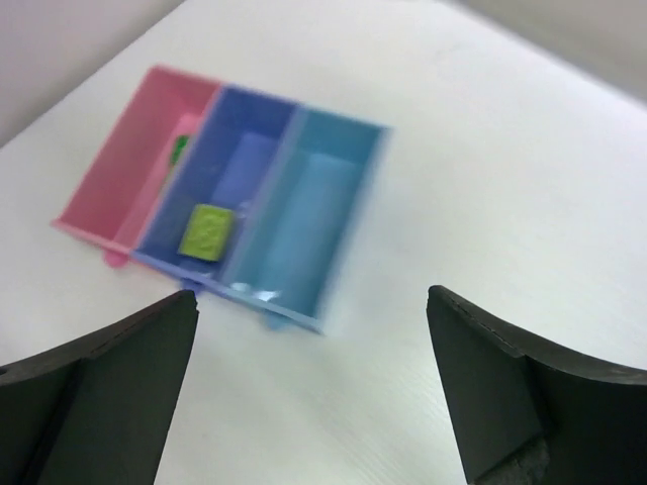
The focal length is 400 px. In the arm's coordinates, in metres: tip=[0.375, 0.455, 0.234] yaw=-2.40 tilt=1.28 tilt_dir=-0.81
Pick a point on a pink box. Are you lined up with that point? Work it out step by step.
Pink box: pixel (108, 211)
Where the gripper would land if lowered vertically: (333, 363)
Error right in the image ~ -0.204 m
Error up in the image ~ 0.135 m
Image right, in the arm's axes = (cos(yaw), sin(yaw)) = (cos(-2.40), sin(-2.40)) = (-0.737, -0.675)
Image up, in the arm's axes = (-sin(yaw), cos(yaw)) = (0.675, -0.737)
Move = error right * image right + error up * image up = -0.204 * (-0.737, -0.675) + 0.135 * (0.675, -0.737) = (0.241, 0.038) m
New position = tip + move = (0.375, 0.455) + (0.241, 0.038) = (0.616, 0.493) m
Distance to move = sqrt(0.241**2 + 0.038**2) = 0.244 m
Lined up (within 0.02 m)? 0.244 >= 0.02, so no
